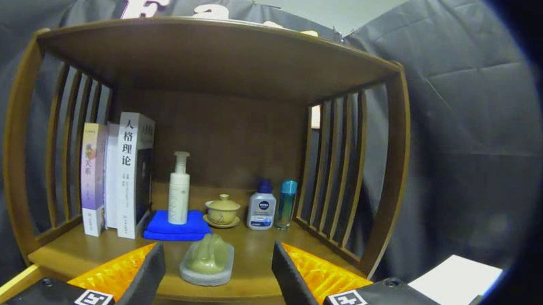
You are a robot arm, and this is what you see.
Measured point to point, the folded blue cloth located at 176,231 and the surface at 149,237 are 5 centimetres apart.
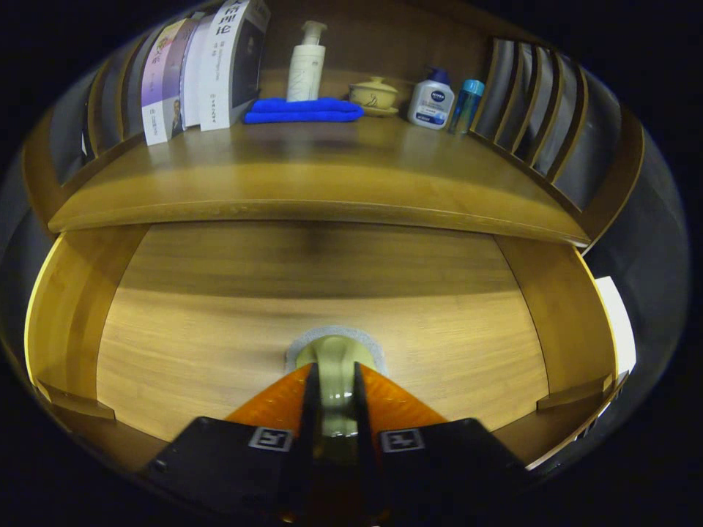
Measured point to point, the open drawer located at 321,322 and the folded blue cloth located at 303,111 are 26 centimetres apart.
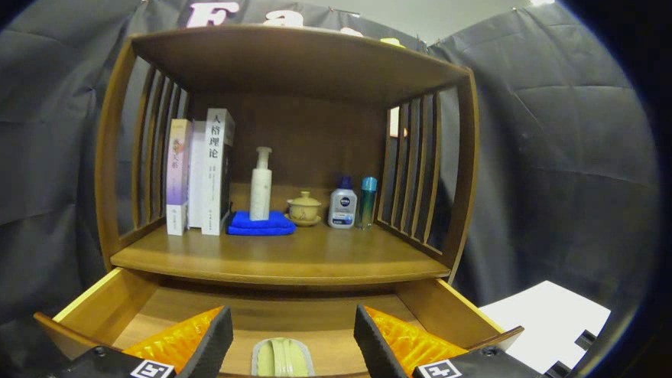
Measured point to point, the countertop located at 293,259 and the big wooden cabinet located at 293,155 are 35 centimetres apart.
